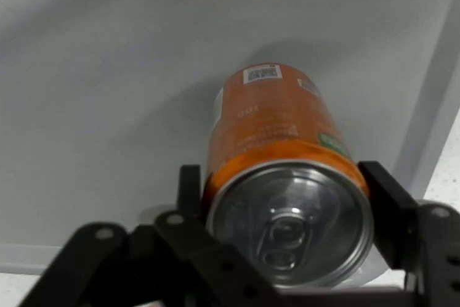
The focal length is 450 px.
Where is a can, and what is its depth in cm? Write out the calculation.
Pixel: (287, 206)
Edges: (207, 218), (345, 148)
Size in pixels = √((345 − 207)² + (218 − 148)²) = 155 px
True size ≈ 5.1 cm
Distance = focal length × true size ÷ size in pixels = 450 × 5.1 ÷ 155 = 14.8 cm
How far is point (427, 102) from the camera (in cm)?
28.9
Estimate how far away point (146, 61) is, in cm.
28.8
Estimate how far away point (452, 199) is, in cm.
34.1
